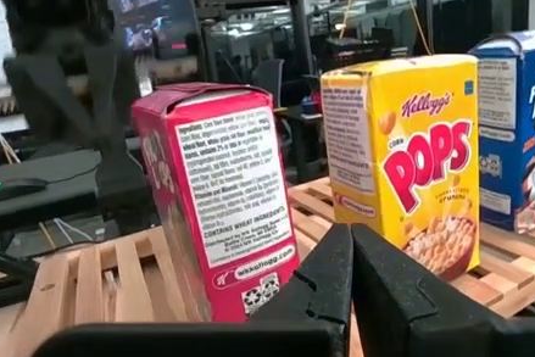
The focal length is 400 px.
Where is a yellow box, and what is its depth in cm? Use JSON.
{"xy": [399, 102], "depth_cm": 18.1}
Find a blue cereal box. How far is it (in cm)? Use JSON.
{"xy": [534, 61], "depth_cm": 23.0}
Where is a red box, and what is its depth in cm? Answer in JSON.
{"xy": [204, 122], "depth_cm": 14.1}
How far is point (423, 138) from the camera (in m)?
0.194
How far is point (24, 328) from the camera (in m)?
0.233
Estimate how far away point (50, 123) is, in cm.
25.5
